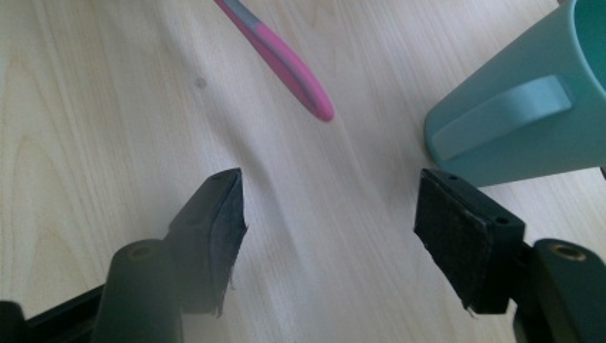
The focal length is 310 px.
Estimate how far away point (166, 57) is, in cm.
17.0
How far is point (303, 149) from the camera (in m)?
0.183
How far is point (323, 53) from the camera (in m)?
0.212
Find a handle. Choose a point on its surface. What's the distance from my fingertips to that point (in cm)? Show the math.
Where the fingertips would meet: at (326, 195), depth: about 11.2 cm
Handle: at (535, 100), depth: about 12.7 cm
Forward = object depth - fingertip depth = 12.7 - 11.2 = 1.5 cm
Right of the fingertips: about 8.7 cm
Down from the fingertips: about -3.8 cm
Straight-line distance = sqrt(forward^2 + right^2 + down^2) = sqrt(1.5^2 + 8.7^2 + (-3.8)^2) = 9.6 cm
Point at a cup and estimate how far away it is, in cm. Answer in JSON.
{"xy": [516, 125], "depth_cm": 13.0}
